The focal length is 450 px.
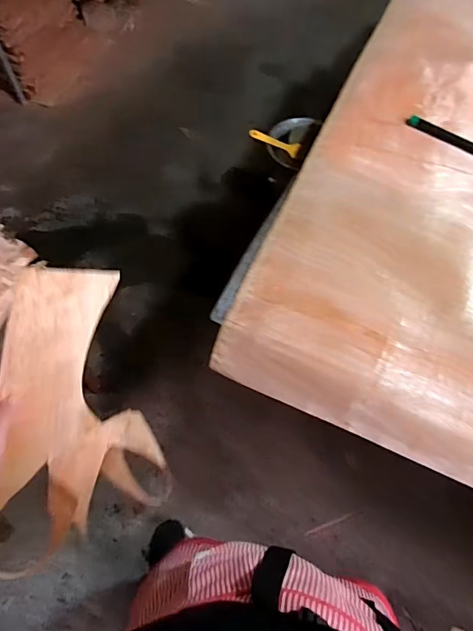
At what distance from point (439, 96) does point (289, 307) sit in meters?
0.647

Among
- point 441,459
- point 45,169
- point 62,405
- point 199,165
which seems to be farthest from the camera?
point 45,169

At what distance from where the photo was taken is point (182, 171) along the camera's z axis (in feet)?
6.855

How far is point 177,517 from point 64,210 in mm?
1289

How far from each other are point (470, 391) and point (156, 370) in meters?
1.046

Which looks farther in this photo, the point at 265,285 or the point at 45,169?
the point at 45,169

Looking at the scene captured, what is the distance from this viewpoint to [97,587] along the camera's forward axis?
4.225ft

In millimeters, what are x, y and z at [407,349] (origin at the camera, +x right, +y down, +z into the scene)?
(297, 59, 787)

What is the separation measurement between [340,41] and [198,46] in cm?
76.3

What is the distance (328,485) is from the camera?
1.406 metres

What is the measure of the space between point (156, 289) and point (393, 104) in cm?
92.5

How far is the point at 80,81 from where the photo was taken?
228.8 centimetres

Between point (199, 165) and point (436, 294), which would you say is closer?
point (436, 294)

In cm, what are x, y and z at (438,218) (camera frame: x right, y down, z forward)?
(40.1, -19.3, 90.5)

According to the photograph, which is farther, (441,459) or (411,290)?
(411,290)

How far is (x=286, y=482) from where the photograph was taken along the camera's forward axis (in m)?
1.438

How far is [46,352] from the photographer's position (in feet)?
1.709

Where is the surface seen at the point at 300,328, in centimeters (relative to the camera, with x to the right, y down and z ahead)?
(11.7, 2.3, 83.3)

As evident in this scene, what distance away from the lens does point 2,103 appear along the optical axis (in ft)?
6.961

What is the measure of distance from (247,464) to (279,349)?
762 mm

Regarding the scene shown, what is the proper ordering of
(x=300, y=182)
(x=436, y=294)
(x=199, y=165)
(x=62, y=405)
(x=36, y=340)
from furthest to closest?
(x=199, y=165), (x=300, y=182), (x=436, y=294), (x=62, y=405), (x=36, y=340)

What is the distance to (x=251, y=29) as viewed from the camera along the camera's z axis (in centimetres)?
254.1

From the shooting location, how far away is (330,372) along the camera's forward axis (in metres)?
0.819
